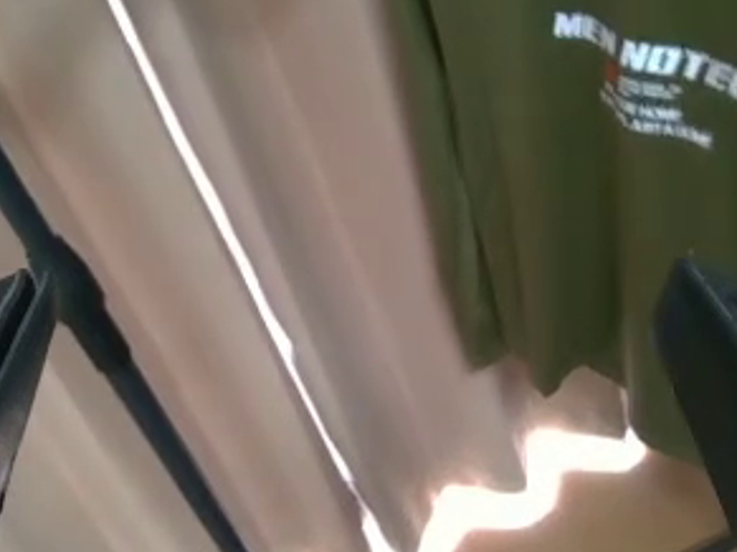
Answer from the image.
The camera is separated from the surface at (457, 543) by 1233 mm.
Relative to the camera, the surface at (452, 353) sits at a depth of 1031 mm.
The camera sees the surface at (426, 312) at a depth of 986 mm.
